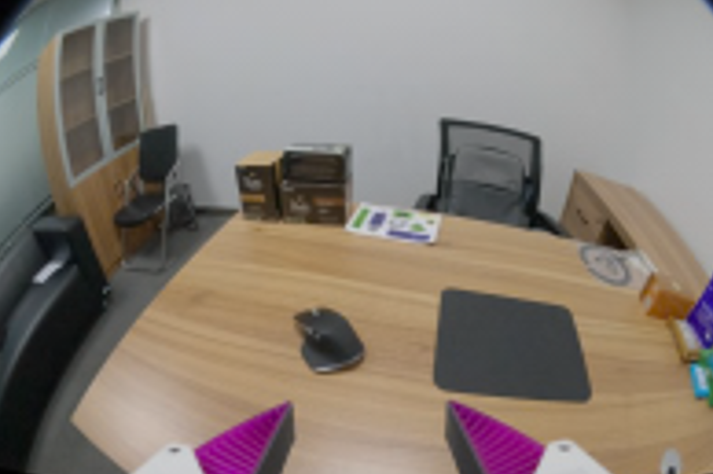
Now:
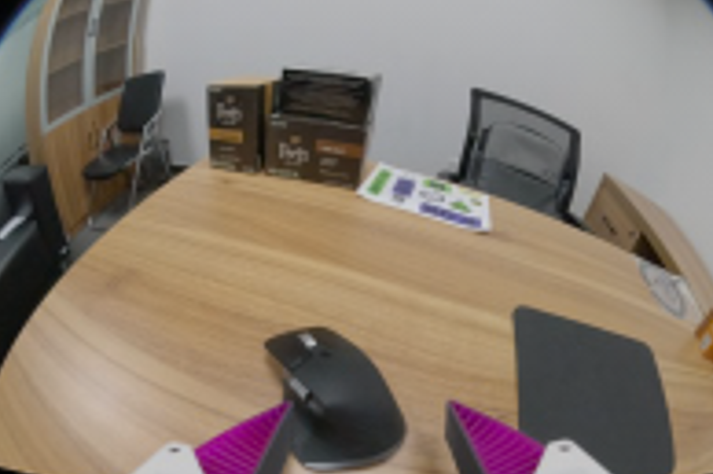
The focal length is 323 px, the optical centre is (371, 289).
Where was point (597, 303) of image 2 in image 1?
[519, 281]
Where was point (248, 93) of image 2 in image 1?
[264, 169]
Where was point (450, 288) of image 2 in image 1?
[400, 282]
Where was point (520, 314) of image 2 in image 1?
[446, 293]
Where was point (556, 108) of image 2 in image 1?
[528, 116]
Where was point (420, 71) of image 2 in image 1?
[402, 103]
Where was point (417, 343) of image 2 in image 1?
[376, 313]
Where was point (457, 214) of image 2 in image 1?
[413, 234]
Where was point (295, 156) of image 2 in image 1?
[301, 209]
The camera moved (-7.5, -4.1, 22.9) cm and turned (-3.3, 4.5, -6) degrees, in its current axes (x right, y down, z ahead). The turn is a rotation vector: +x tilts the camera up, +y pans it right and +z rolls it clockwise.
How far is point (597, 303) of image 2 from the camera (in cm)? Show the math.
Same point in image 1: (519, 281)
Lens distortion: too large to triangulate
Estimated depth ≈ 37.0 cm
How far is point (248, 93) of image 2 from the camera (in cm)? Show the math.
Same point in image 1: (264, 169)
Lens distortion: too large to triangulate
Estimated depth ≈ 36.4 cm
